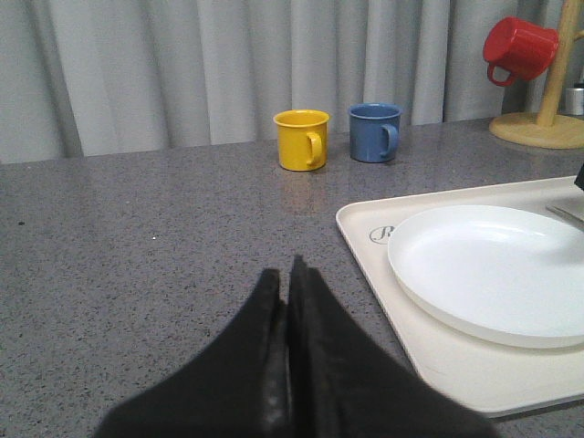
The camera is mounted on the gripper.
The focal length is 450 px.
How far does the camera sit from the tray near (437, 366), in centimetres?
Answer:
approximately 30.1 centimetres
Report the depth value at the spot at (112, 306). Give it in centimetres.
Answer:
approximately 37.2 centimetres
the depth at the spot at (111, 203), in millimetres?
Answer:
approximately 549 millimetres
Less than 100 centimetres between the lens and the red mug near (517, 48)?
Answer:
yes
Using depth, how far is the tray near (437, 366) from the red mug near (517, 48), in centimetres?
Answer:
approximately 49.5 centimetres
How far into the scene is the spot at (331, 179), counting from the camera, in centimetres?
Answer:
approximately 58.7 centimetres
